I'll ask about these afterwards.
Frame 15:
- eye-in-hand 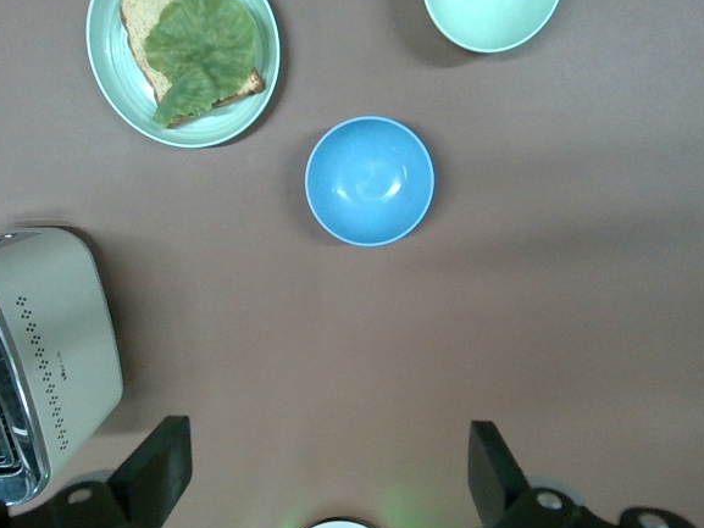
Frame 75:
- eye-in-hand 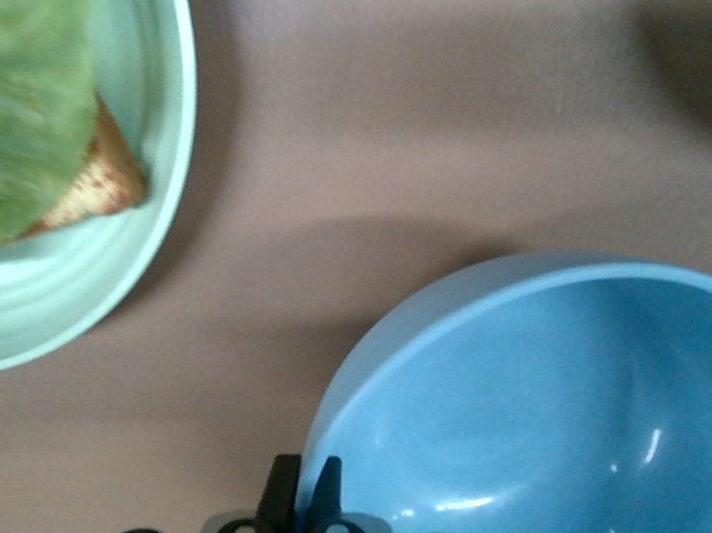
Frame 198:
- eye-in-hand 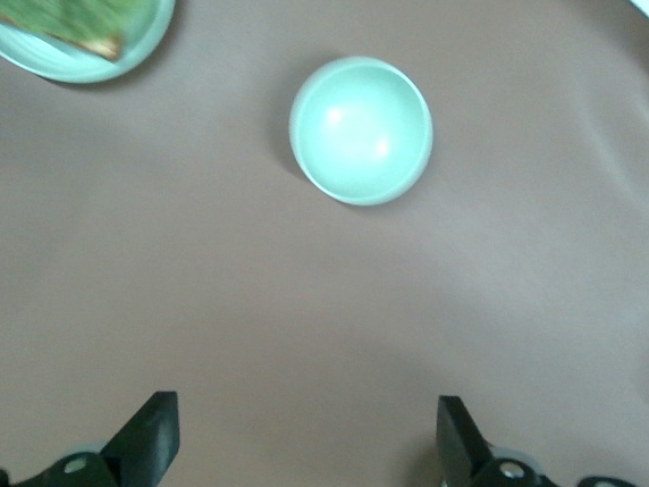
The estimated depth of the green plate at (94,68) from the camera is 44.0 centimetres.
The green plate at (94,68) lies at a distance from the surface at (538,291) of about 55.1 centimetres.
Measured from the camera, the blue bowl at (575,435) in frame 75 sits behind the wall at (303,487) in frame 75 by 5.3 centimetres.
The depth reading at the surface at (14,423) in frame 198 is 51.8 centimetres.
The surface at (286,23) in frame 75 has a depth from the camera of 17.4 centimetres.
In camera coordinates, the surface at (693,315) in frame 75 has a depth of 14.7 centimetres.
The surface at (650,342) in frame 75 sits 16.7 centimetres from the camera.
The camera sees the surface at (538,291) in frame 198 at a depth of 53.4 centimetres.
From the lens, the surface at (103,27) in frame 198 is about 41.5 centimetres away.
